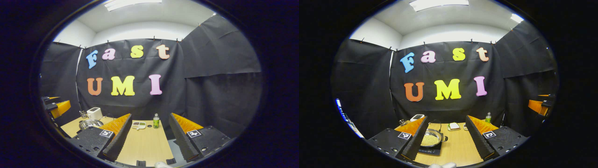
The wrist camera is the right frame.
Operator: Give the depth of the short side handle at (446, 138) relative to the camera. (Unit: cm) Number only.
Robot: 50.3
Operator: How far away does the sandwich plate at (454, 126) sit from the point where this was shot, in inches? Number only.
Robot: 27.8
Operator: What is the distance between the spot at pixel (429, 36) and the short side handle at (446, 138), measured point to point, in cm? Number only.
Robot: 215.6
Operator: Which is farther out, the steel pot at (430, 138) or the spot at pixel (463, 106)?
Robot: spot at pixel (463, 106)
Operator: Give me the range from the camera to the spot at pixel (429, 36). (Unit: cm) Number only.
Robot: 140.8
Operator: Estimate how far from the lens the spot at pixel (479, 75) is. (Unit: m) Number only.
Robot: 0.959
